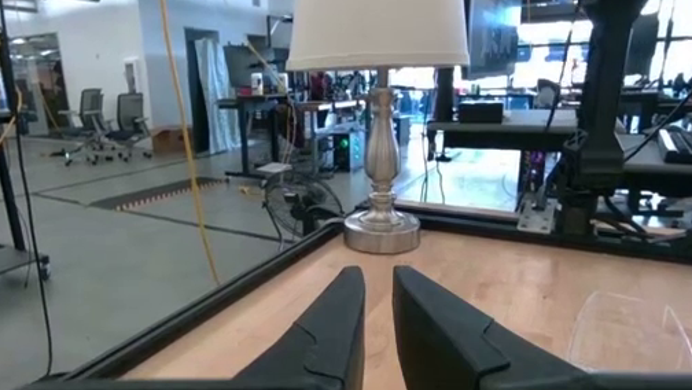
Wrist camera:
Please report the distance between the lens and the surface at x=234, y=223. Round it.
roughly 337 cm
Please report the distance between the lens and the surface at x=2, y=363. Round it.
roughly 175 cm
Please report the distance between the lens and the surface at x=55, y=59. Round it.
roughly 543 cm
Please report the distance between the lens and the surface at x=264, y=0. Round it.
roughly 568 cm
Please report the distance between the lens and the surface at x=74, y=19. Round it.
roughly 538 cm
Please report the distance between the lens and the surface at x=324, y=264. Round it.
roughly 66 cm
